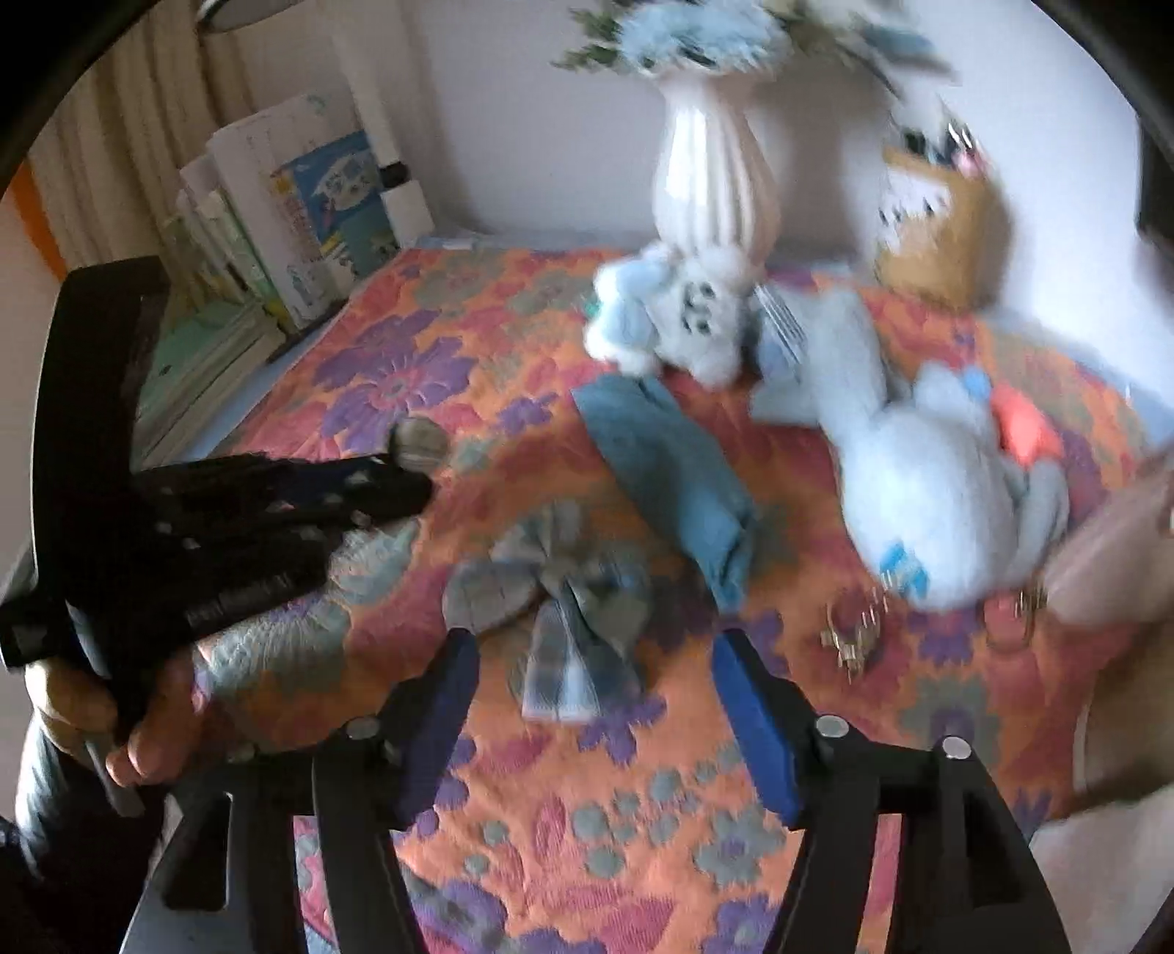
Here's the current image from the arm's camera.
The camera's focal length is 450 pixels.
If rows were numbered upward starting from the bottom edge, which of the white vase or the grey bow-tied rag would be in a lower-numbered row?
the grey bow-tied rag

If you cropped rows off the bottom of the photo one at a time, which of the grey bow-tied rag or the floral orange-and-purple spread would disappear first?
the floral orange-and-purple spread

Would the white vase take up less of the picture if it were relocated to the floral orange-and-purple spread's position?
no

